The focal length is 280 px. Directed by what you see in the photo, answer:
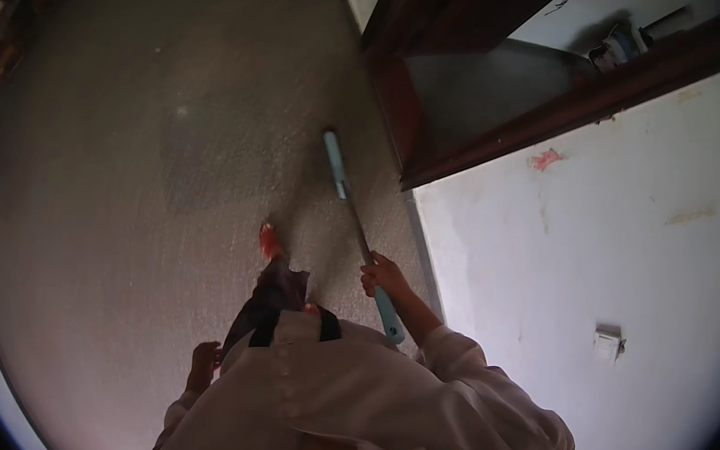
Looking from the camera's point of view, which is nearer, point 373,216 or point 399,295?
point 399,295

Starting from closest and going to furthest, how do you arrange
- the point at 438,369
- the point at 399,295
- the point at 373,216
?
1. the point at 438,369
2. the point at 399,295
3. the point at 373,216

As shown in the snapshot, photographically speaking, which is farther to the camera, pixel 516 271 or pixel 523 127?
pixel 516 271

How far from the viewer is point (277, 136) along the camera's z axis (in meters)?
1.28

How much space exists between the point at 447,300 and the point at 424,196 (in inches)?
20.93

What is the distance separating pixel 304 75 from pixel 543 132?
128.3 centimetres

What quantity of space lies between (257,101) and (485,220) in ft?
4.04

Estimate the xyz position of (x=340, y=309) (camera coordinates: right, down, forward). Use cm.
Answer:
(-9.5, 42.3, 133.5)

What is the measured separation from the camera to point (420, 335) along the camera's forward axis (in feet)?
1.55

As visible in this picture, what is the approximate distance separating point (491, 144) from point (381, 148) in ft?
2.41

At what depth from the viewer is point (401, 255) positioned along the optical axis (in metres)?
1.42

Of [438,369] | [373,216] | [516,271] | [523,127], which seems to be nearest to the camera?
[438,369]

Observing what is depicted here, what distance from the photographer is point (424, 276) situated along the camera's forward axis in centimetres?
143.5

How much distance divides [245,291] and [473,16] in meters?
1.92

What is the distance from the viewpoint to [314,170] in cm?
131.4

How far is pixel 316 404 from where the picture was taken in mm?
201

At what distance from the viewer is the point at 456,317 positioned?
4.160 feet

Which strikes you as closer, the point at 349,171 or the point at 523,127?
the point at 523,127

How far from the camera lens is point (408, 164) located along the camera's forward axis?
4.517ft

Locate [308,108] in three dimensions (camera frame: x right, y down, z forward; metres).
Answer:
(-0.270, -0.599, 1.337)

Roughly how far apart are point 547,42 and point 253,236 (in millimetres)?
2484

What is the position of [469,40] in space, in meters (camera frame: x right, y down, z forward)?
(0.730, -1.198, 1.430)

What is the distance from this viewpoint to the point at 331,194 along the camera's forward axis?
1.32 meters
